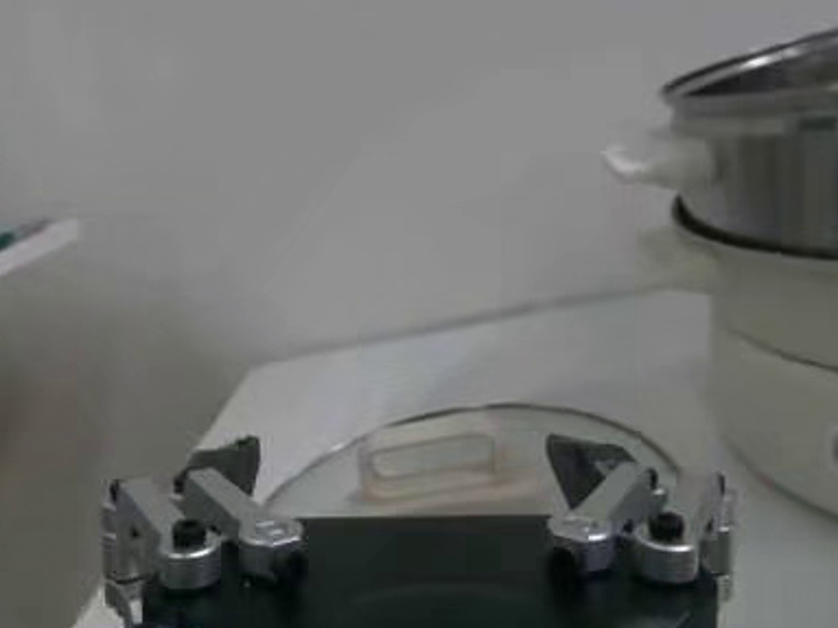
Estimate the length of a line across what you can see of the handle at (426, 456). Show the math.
Real span ~ 8.4 cm
Edges: (360, 467), (498, 445)
Apparent span = sqrt((498 - 360)**2 + (467 - 445)**2) = 140 px
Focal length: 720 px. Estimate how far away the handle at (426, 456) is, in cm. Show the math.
Distance = focal length * real span / apparent span = 720 * 8.4 / 140 = 43.2 cm
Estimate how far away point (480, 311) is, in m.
0.76
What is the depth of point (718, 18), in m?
0.64
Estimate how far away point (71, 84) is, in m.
0.76
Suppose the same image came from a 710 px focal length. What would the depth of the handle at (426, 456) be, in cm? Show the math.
Distance = focal length * real span / apparent span = 710 * 8.4 / 140 = 42.6 cm
